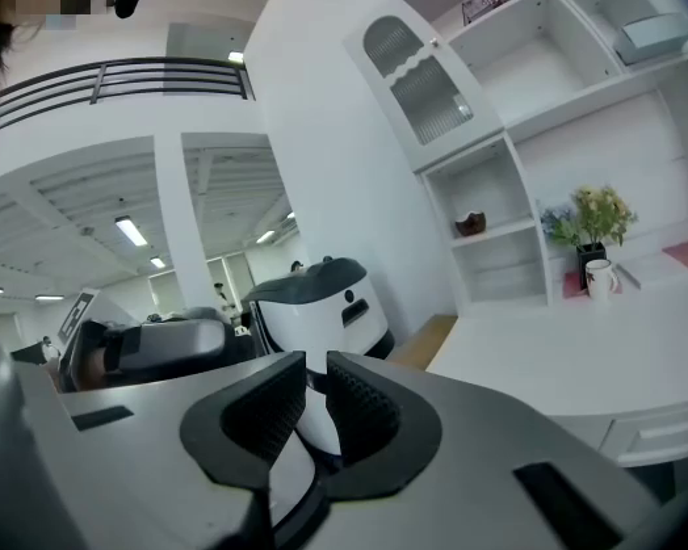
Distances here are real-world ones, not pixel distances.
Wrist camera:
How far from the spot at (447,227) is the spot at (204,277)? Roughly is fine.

Approximately 1.33 m.

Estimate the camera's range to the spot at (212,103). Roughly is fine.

Approximately 1.14 m.

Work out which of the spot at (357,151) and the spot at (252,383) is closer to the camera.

The spot at (252,383).

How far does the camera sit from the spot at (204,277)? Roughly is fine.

Approximately 1.09 m.

